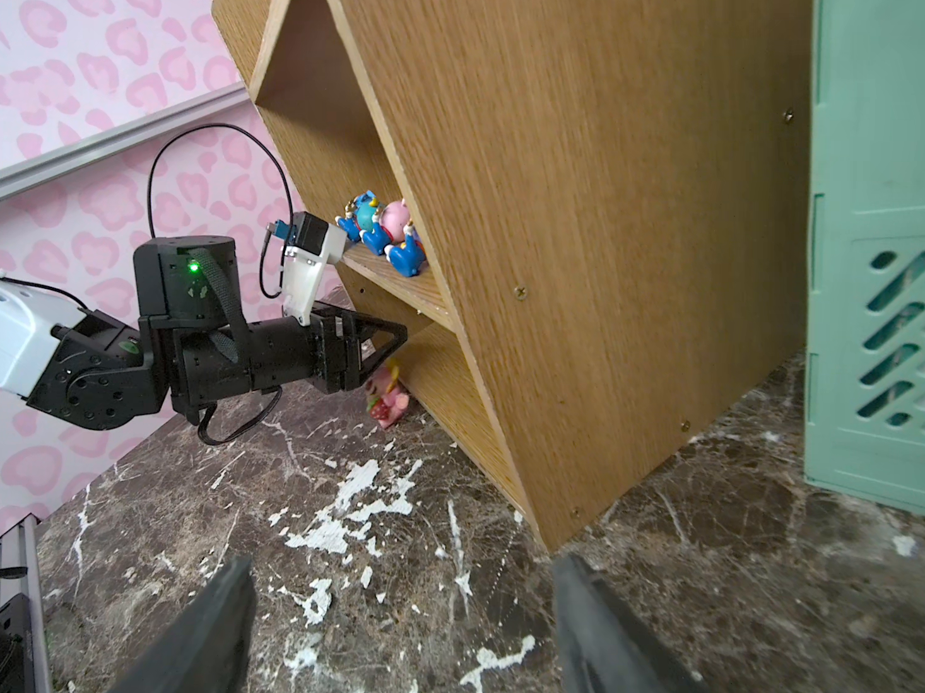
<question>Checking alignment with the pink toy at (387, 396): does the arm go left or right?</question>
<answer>Easy: left.</answer>
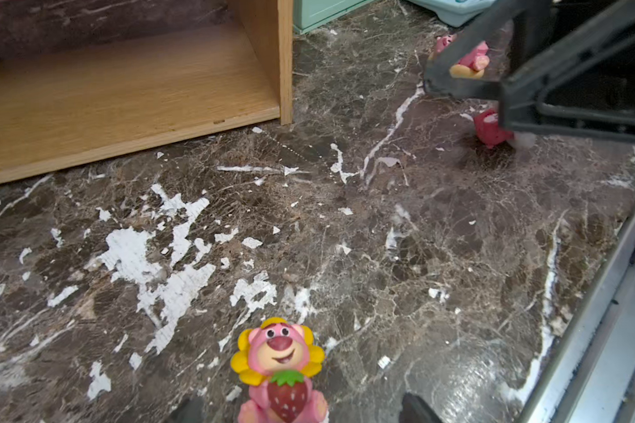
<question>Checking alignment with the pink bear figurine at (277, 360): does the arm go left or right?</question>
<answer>Easy: left.</answer>
